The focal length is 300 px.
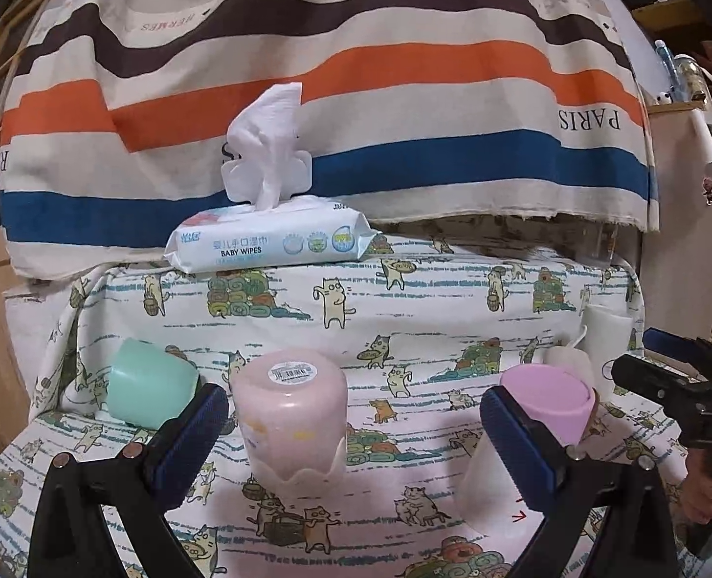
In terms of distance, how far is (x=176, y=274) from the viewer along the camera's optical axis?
279 millimetres

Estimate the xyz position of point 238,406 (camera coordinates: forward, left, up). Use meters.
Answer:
(0.175, 0.077, -0.077)

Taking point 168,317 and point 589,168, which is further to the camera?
point 589,168

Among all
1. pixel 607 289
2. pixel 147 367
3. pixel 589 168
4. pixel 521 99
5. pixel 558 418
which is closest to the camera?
pixel 558 418

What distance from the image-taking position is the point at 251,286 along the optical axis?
294mm

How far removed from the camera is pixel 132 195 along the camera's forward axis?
0.889ft

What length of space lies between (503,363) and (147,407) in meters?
0.443

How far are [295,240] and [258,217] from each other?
4.4cm

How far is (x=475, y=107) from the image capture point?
318mm

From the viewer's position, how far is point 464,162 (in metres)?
0.350

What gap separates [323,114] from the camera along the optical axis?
326mm

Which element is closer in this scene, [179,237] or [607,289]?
[179,237]

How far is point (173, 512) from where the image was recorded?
0.144 metres

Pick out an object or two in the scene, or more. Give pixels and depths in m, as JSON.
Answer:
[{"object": "striped hanging cloth", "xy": [353, 120], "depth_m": 0.333}, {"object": "pale pink cup", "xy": [290, 417], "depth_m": 0.170}, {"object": "mint cup", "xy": [150, 388], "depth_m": 0.229}]

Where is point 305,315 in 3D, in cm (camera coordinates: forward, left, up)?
(30.2, 5.1, -2.7)

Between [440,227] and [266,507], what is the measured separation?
45.9cm

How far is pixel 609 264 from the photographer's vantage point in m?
0.382

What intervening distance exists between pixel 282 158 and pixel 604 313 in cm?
40.3
